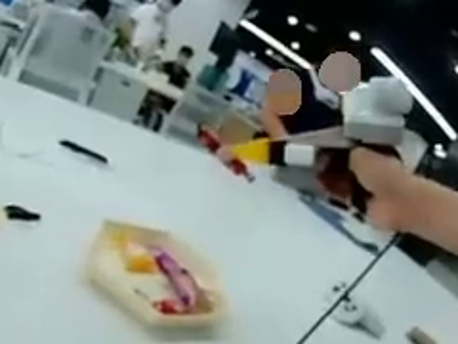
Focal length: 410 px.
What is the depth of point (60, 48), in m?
2.061
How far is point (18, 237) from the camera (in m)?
0.454
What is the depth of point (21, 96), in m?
0.989
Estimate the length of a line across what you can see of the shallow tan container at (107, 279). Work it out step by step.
Physical size ≈ 20.5 cm
Edges: (96, 234), (218, 323)
Size in pixels = √((218 - 96)² + (323 - 234)²) = 151 px
